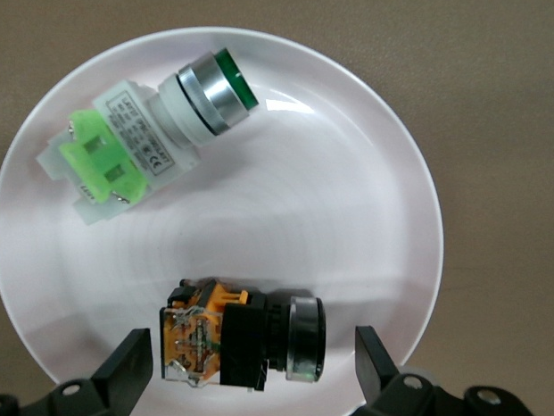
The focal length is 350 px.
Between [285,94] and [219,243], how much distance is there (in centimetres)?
7.2

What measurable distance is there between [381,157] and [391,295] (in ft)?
0.21

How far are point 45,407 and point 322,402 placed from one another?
118 mm

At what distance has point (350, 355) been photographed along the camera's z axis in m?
0.17

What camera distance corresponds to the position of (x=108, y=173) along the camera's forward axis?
12.1cm

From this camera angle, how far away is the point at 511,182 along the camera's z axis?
6.17 inches

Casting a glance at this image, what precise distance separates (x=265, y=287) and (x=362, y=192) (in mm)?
63

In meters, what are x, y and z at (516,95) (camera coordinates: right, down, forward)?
(0.103, -0.048, 0.147)

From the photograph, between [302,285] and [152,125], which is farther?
[302,285]

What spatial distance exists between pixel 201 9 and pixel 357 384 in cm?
17.9

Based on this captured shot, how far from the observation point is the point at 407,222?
0.493 feet

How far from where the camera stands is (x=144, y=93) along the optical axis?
12.3 centimetres

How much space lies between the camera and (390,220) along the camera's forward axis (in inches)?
6.04

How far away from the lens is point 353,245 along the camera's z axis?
0.16 metres

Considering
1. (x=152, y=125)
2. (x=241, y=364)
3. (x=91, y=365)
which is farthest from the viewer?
(x=91, y=365)

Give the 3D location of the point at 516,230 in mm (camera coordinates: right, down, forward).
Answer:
(114, 11, 162)

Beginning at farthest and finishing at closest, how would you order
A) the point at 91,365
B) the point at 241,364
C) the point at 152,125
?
1. the point at 91,365
2. the point at 241,364
3. the point at 152,125

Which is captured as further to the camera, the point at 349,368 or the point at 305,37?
the point at 349,368

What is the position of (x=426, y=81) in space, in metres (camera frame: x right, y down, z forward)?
(0.063, -0.053, 0.145)

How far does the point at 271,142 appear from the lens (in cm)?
14.7

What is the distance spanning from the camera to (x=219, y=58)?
122mm

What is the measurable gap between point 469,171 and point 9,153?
0.621 ft
